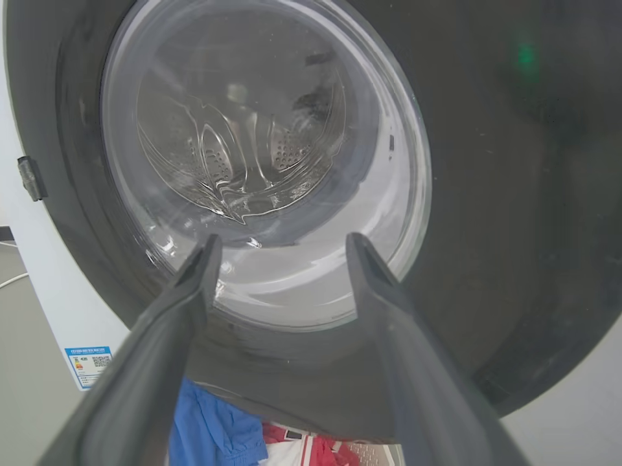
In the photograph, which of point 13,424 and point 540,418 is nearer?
point 13,424

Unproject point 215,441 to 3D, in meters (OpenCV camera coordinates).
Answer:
(-0.129, 0.281, 0.422)

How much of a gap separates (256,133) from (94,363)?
466 mm

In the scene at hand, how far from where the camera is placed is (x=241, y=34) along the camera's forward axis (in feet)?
1.129

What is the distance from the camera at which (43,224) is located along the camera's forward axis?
36.7 cm

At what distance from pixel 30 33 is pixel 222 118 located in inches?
8.09

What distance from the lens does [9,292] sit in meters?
0.753

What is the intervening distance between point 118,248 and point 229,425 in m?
0.285

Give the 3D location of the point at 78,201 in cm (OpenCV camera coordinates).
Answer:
(-26.5, -3.6, 34.2)

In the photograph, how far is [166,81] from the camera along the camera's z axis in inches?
13.97

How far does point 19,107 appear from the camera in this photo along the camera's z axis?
28.1 cm

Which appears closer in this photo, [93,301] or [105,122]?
[105,122]

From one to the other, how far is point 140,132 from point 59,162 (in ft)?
0.306

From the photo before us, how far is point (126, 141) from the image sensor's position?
1.180 ft

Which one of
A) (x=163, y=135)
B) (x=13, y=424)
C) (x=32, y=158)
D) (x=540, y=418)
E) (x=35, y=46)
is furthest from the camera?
(x=540, y=418)

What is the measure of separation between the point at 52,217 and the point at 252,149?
25.6cm

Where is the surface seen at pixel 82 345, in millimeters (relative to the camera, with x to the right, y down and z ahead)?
(-366, 181, 483)

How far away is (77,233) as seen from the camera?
0.357 metres

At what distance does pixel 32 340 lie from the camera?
2.114 feet

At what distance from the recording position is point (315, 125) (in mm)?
425

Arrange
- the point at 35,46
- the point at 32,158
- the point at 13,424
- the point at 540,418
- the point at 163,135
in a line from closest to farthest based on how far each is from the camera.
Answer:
the point at 35,46 → the point at 32,158 → the point at 163,135 → the point at 13,424 → the point at 540,418

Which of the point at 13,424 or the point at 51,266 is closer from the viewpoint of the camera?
the point at 51,266

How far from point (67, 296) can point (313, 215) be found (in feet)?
1.227
